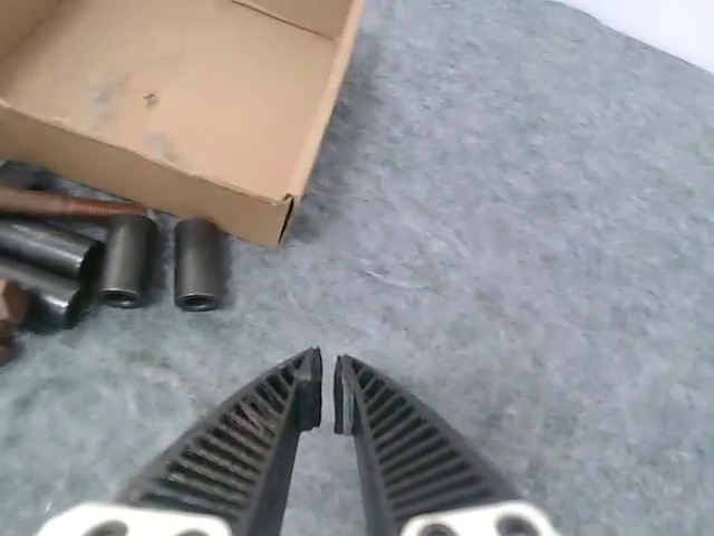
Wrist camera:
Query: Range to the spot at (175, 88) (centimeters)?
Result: 25.0 cm
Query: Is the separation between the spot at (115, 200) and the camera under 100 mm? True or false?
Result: false
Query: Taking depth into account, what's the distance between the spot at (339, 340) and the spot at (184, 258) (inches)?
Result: 2.8 in
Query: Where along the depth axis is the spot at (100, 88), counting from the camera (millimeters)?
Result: 239 mm
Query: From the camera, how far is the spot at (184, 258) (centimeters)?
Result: 19.6 cm
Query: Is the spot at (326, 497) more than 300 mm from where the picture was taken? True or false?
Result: false
